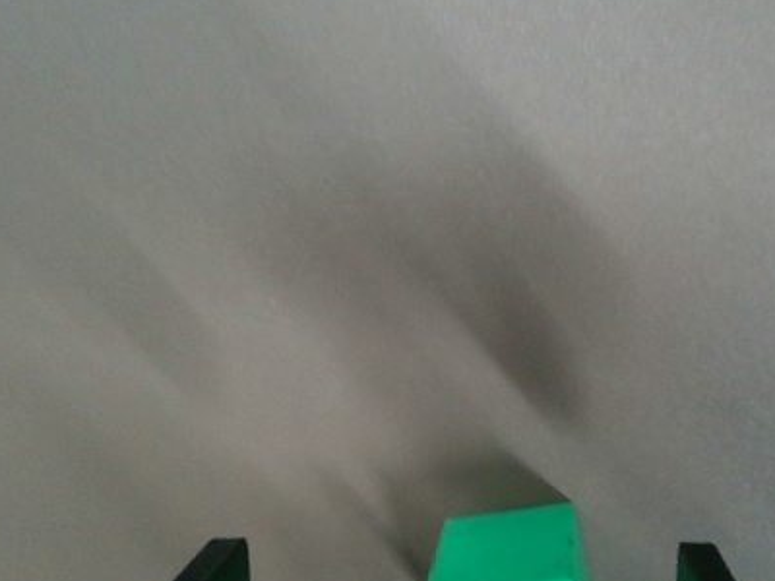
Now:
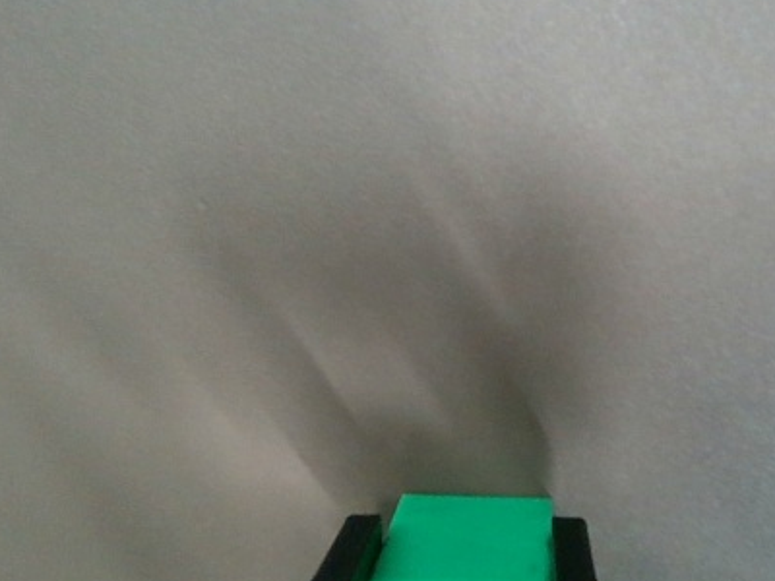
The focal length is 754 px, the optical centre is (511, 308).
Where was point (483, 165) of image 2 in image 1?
[501, 230]
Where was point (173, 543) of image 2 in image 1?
out of view
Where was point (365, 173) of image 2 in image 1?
[403, 252]
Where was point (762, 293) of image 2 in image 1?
[756, 300]
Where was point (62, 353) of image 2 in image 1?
[167, 442]
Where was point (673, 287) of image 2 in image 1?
[679, 307]
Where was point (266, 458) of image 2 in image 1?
[353, 505]
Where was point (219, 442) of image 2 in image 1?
[311, 498]
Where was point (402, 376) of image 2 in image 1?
[459, 418]
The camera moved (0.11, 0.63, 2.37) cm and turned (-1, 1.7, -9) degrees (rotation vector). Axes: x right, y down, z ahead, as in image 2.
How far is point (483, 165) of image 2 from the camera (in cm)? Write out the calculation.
Same point in image 1: (501, 230)
Lens distortion: small
With the camera's turn undone = (501, 230) rotated by (1, -1.7, 9) degrees = (492, 214)
Disparity in y = 214 − 165 = 49 px
Pixels from centre = 214 − 308 = -94 px
Depth = (focal length × move down − pixels from centre × move ahead) / disparity = (754 × 0.63 − (-94) × 2.37) / 49 = (475.02 − (-222.78)) / 49 = 697.8 / 49 = 14.2 cm
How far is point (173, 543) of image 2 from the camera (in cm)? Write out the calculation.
Same point in image 1: out of view, so can't triangulate
Estimated depth ≈ 16.6 cm
